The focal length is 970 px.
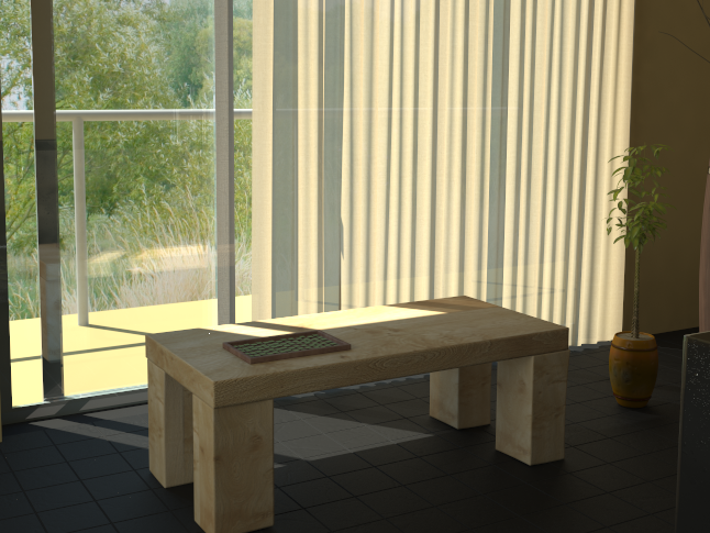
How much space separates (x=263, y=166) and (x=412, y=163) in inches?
24.3

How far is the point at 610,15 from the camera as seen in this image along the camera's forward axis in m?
3.96

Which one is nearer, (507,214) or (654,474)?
(654,474)

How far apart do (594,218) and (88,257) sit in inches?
82.0

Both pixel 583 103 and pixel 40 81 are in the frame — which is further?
pixel 583 103

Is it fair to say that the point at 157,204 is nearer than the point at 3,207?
No

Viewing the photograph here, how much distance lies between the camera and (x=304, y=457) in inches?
116

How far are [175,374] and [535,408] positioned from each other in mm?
1045

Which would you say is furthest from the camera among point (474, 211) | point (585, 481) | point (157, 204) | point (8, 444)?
point (474, 211)

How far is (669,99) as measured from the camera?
14.0ft

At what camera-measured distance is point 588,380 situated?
3.73 m

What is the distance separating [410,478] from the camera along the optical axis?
280cm

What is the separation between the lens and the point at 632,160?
331cm

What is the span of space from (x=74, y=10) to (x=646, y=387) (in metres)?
2.29

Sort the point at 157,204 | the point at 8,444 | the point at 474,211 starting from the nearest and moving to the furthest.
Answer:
the point at 8,444, the point at 157,204, the point at 474,211

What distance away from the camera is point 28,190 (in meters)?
3.13

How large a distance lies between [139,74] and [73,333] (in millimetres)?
900

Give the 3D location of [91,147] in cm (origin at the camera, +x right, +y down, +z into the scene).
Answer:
(-87, -39, 321)

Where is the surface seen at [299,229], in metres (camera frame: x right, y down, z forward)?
(-0.19, -0.13, 3.40)

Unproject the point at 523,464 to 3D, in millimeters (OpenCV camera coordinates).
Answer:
(495, 579, 2912)

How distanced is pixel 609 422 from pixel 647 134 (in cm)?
152

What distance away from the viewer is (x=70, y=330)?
3276 mm

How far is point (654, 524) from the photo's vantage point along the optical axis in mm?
2524
